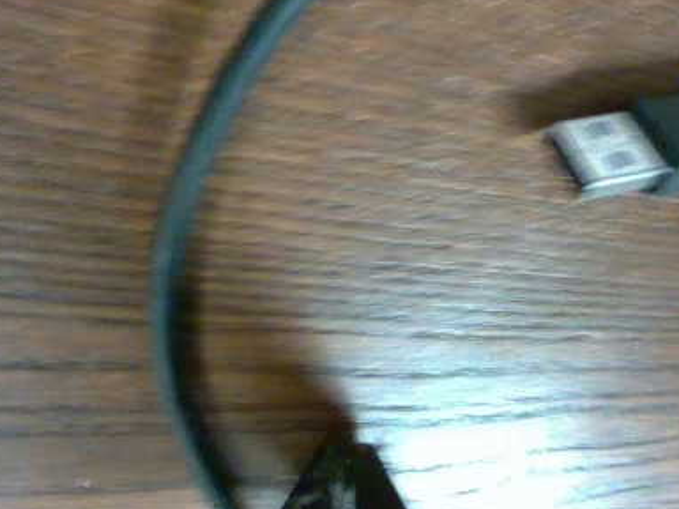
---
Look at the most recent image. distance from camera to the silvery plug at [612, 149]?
0.081 meters.
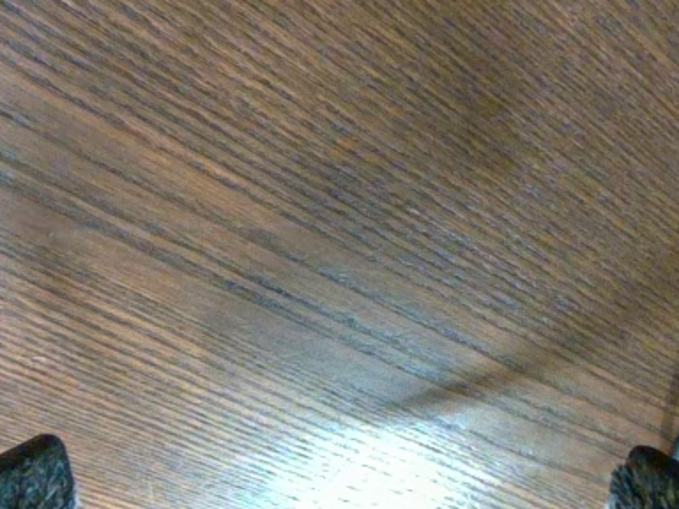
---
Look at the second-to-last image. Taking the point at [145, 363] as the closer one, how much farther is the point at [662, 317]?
0.022 meters.
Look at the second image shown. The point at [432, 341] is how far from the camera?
0.132 meters.
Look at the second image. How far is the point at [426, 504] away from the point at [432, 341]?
0.049 meters.
